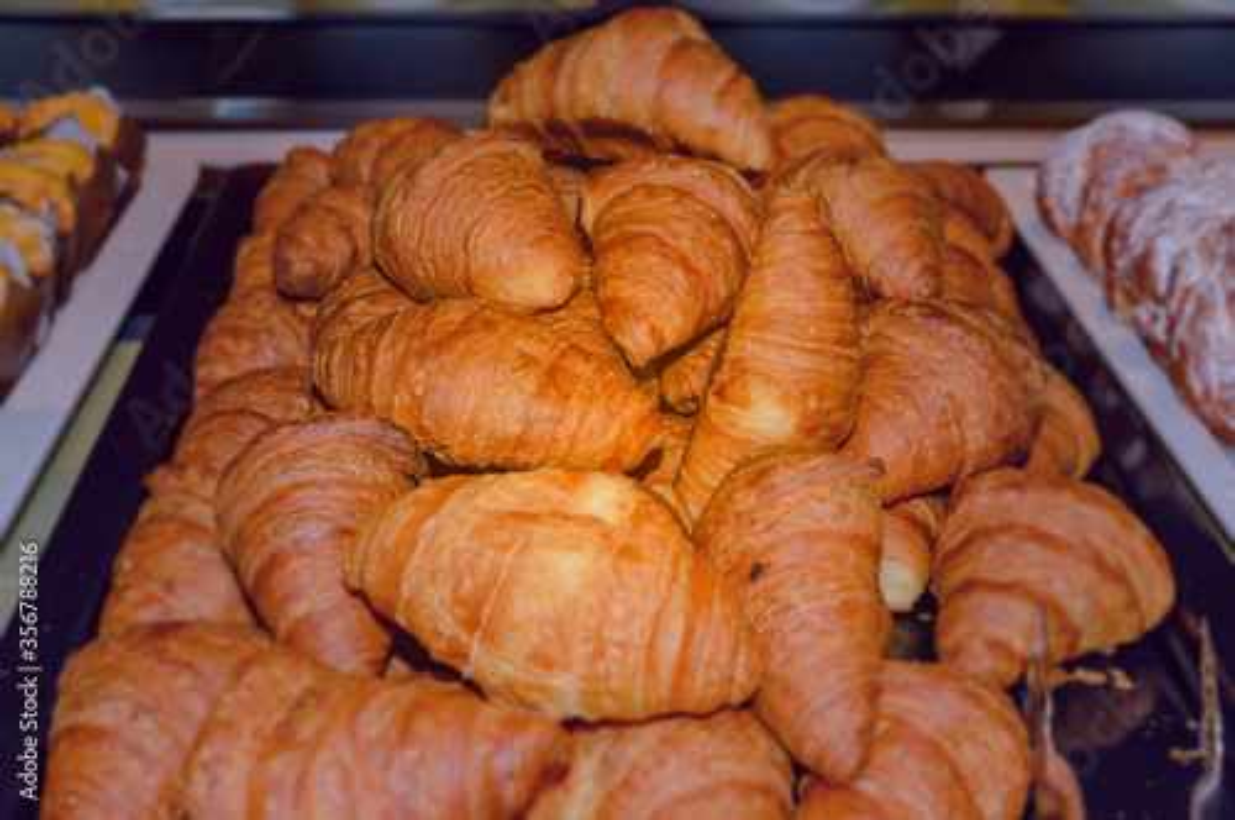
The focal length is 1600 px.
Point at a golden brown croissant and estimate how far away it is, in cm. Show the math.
Location: (559, 594)
Opposite edges: (361, 534), (761, 663)
Span in pixels = √((761 − 361)² + (663 − 534)²) = 420 px
Actual span ≈ 13.0 cm
Depth = focal length × actual span ÷ span in pixels = 1600 × 13.0 ÷ 420 = 49.5 cm
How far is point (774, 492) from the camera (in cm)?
53.8
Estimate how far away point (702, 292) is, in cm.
56.5
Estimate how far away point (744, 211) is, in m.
0.59
